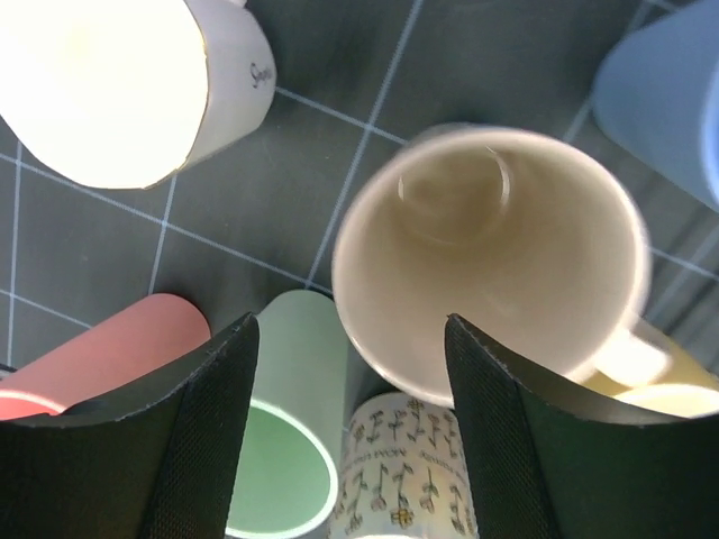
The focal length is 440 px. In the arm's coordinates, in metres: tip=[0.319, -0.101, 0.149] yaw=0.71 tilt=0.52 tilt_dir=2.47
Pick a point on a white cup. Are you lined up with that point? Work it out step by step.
White cup: pixel (101, 79)
Spot straight below the gripper: (350, 325)
Gap right in the image ≈ -0.087 m
Gap up in the image ≈ 0.079 m
Image right, in the arm's axes = (cos(yaw), sin(yaw)) = (cos(0.71), sin(0.71)) = (0.758, 0.652)
Image up, in the arm's axes = (-sin(yaw), cos(yaw)) = (-0.652, 0.758)
Move = gap right · image right + gap up · image up = -0.087 · (0.758, 0.652) + 0.079 · (-0.652, 0.758) = (-0.117, 0.003) m
Goal = tip + move = (0.319, -0.101) + (-0.117, 0.003) = (0.202, -0.098) m
Length of the move = √((-0.117)² + 0.003²) = 0.117 m
Lined up (within 0.02 m)? 0.117 ≥ 0.02, so no
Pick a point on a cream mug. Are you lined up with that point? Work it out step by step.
Cream mug: pixel (494, 247)
Spot straight below the gripper: (350, 325)
Gap right in the image ≈ 0.066 m
Gap up in the image ≈ -0.001 m
Image right, in the arm's axes = (cos(yaw), sin(yaw)) = (cos(0.71), sin(0.71)) = (0.758, 0.652)
Image up, in the arm's axes = (-sin(yaw), cos(yaw)) = (-0.652, 0.758)
Move = gap right · image right + gap up · image up = 0.066 · (0.758, 0.652) + (-0.001) · (-0.652, 0.758) = (0.051, 0.042) m
Goal = tip + move = (0.319, -0.101) + (0.051, 0.042) = (0.370, -0.059) m
Length of the move = √(0.051² + 0.042²) = 0.066 m
Lined up (within 0.02 m)? 0.066 ≥ 0.02, so no
